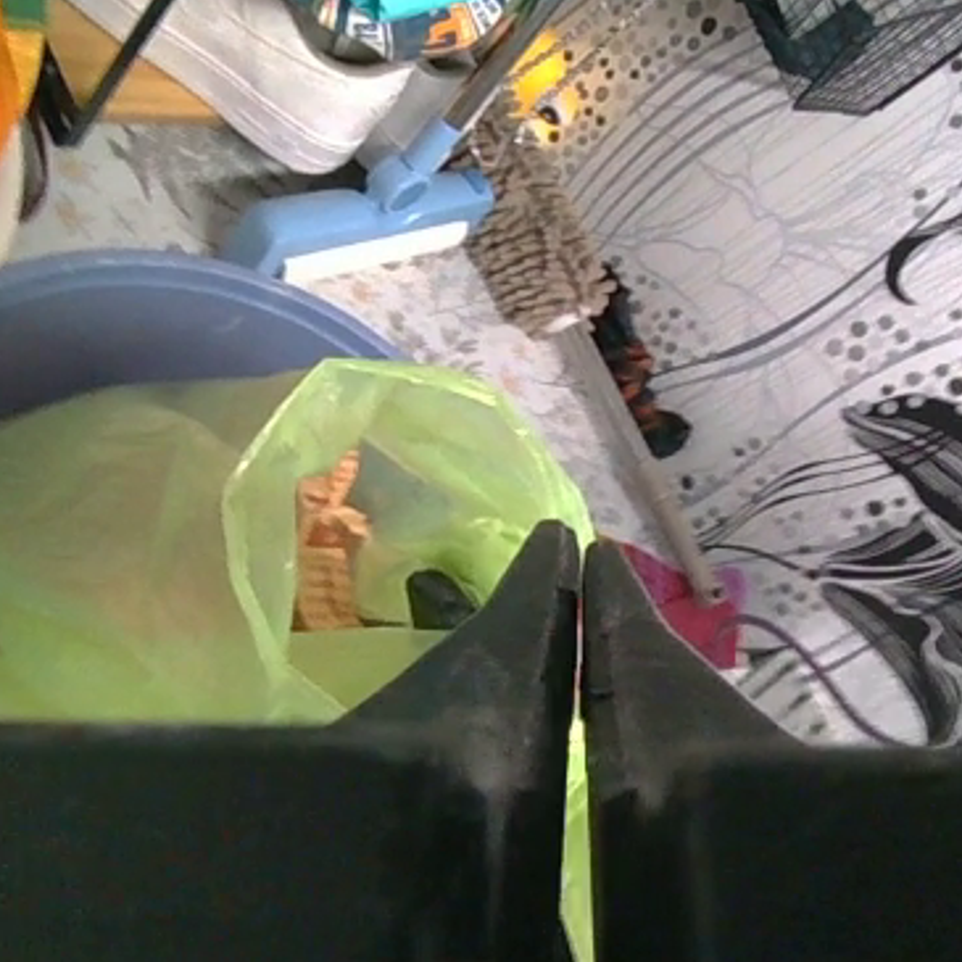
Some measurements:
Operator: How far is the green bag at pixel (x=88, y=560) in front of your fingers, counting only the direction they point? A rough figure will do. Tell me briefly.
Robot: 5 centimeters or so.
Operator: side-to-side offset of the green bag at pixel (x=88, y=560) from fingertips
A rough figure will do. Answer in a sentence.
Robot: It comes to 12 centimeters to the left.
